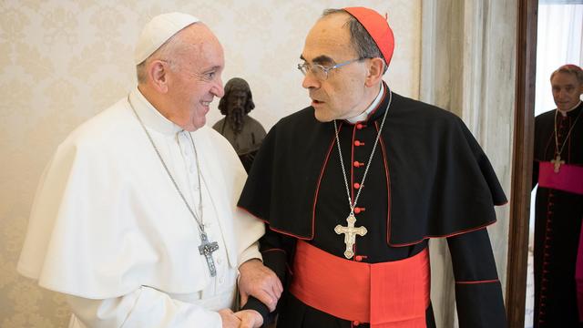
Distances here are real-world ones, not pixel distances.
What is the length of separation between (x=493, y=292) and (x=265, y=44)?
6.97ft

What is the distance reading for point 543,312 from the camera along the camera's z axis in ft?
11.5

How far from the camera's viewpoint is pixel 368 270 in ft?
6.64

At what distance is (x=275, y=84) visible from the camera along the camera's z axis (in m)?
3.39

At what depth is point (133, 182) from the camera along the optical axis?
185 centimetres

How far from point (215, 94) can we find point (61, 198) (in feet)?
2.29

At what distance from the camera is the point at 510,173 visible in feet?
10.5

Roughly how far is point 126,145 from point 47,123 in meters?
1.65

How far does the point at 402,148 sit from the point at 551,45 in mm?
1518

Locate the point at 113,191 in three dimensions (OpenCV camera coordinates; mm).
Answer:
(-652, 102, 1800)

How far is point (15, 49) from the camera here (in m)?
3.14

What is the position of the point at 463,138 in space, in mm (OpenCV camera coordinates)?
(736, -111, 2105)

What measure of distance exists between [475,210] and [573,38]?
63.3 inches

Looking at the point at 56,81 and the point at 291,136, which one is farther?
the point at 56,81

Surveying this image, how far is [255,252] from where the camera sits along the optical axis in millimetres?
2271

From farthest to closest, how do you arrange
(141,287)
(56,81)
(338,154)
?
(56,81) → (338,154) → (141,287)

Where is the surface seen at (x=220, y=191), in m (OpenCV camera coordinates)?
(-0.32, 0.12, 2.20)

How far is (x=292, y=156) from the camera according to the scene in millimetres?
2268

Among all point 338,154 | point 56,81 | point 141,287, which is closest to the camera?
point 141,287

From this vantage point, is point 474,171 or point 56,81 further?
point 56,81

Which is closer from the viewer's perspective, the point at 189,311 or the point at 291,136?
the point at 189,311

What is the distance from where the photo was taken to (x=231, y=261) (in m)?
2.08

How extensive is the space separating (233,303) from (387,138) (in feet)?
3.26
